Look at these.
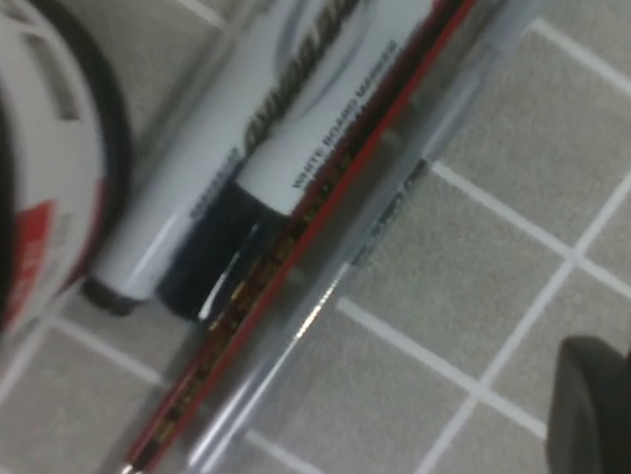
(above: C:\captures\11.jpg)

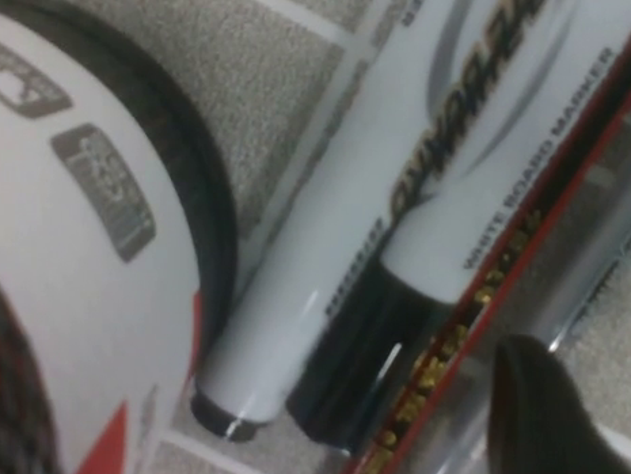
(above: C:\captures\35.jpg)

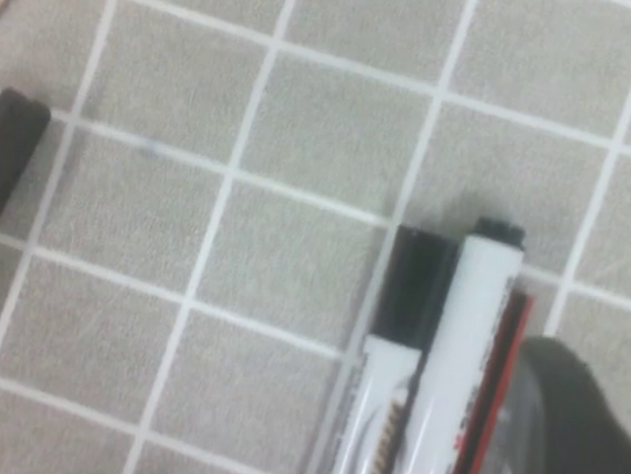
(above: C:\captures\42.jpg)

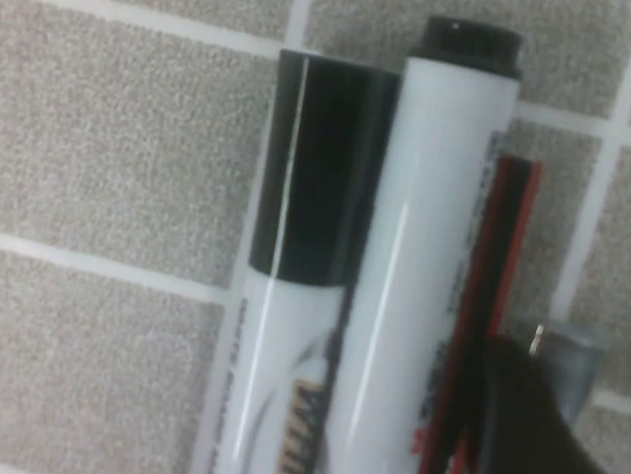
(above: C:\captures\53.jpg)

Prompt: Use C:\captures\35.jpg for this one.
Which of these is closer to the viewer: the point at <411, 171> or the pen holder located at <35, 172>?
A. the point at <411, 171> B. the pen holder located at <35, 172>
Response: B.

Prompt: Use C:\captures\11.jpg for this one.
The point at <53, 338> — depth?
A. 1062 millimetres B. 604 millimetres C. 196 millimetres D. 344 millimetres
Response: C.

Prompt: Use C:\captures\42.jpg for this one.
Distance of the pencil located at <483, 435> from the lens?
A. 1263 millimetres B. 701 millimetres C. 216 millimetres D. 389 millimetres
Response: C.

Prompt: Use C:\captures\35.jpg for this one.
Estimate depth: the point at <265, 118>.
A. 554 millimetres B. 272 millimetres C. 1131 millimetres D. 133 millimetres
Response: D.

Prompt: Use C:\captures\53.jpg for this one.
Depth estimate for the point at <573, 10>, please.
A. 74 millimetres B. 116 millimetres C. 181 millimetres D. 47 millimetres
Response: B.

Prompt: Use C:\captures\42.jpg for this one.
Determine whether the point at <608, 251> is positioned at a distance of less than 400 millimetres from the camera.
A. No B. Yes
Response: B.

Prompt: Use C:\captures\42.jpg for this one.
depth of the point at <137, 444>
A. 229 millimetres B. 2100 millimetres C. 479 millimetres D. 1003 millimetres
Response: A.

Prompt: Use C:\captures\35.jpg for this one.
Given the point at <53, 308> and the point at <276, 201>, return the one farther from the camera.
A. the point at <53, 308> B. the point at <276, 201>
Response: B.

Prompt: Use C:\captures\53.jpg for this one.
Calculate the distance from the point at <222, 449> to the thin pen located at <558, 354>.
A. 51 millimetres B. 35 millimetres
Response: A.

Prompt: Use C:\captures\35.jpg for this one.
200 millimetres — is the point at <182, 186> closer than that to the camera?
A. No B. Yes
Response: B.

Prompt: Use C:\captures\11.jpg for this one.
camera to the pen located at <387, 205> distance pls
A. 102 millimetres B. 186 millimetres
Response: B.

